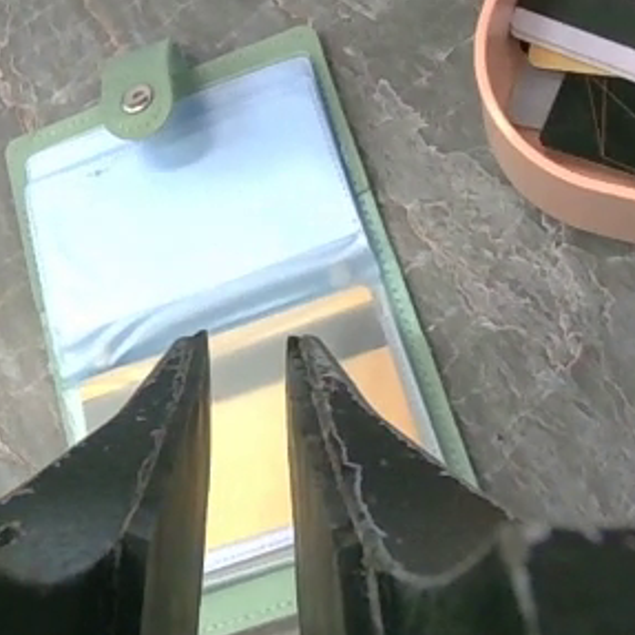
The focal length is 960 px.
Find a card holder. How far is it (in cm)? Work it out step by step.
Position in the image: (193, 198)
Endpoints: (58, 388), (397, 266)
Size in the image = sqrt((397 - 58)^2 + (388 - 266)^2) = 360 px
True size: about 10.1 cm
Depth = focal length * true size / size in the image = 960 * 10.1 / 360 = 26.9 cm
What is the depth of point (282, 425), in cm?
24.9
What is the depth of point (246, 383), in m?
0.255
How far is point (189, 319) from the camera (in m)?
0.265
